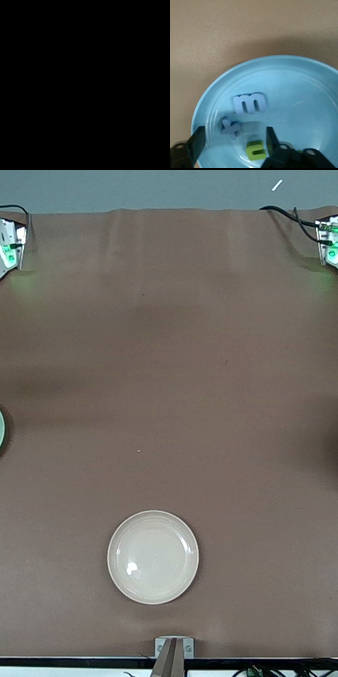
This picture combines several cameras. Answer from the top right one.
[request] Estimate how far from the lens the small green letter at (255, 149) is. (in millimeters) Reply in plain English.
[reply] The camera sees the small green letter at (255, 149) at a depth of 170 millimeters.
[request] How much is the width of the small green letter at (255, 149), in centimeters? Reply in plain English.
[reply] A gripper closing on the small green letter at (255, 149) needs an opening of about 2.2 centimeters.
